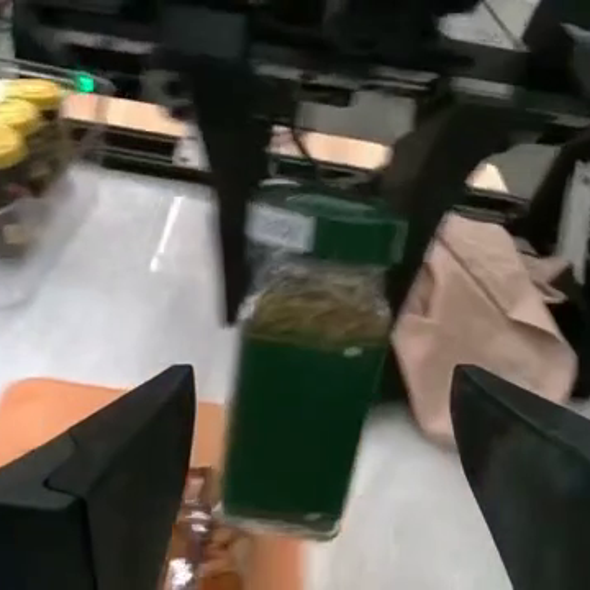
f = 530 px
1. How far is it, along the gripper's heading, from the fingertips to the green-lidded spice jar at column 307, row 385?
2.8 centimeters.
